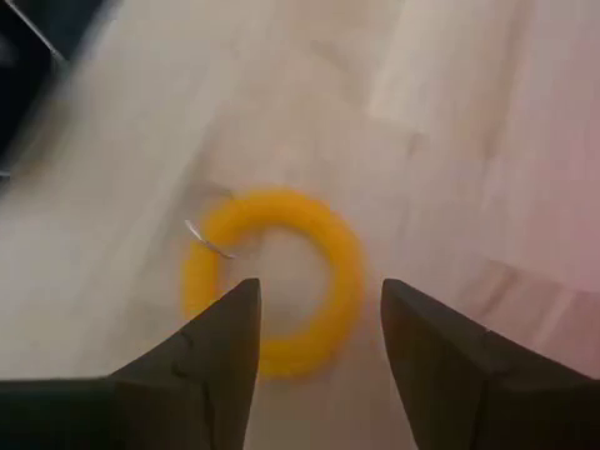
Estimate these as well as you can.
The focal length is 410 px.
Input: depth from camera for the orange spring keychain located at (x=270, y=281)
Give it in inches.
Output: Approx. 5 inches
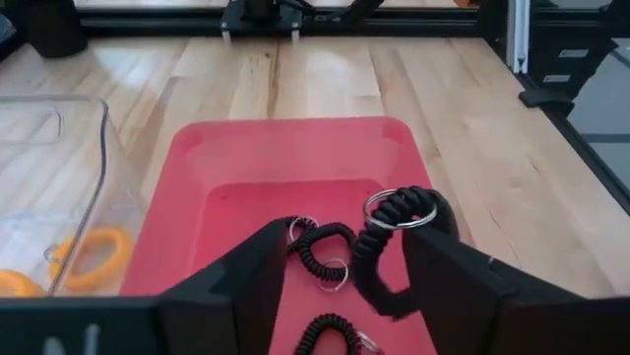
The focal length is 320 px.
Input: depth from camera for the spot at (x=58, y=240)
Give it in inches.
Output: Approx. 10 inches
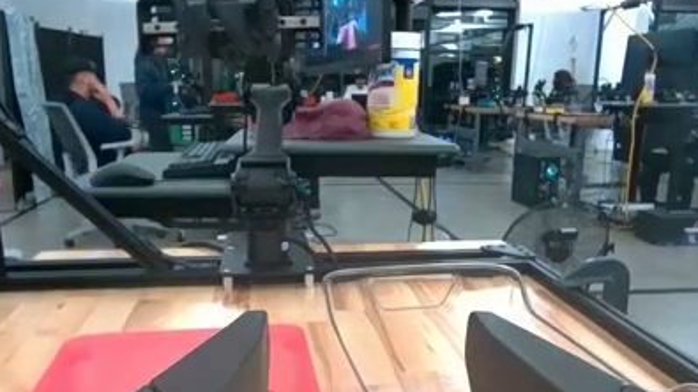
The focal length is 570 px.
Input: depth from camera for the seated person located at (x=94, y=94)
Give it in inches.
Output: Approx. 138 inches
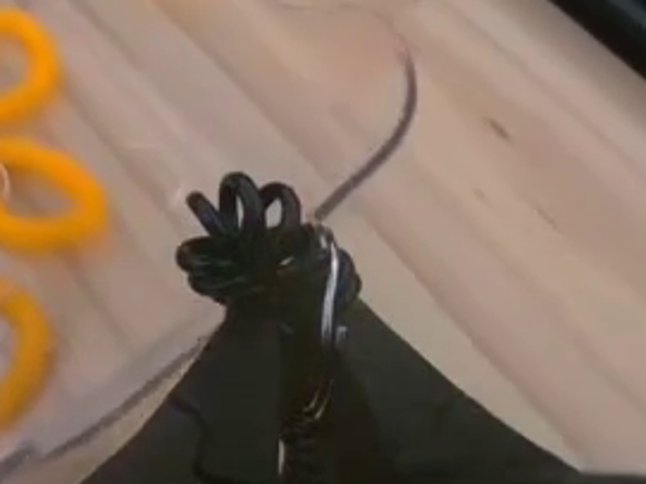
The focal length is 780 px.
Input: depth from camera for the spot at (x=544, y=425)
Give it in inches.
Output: Approx. 10 inches
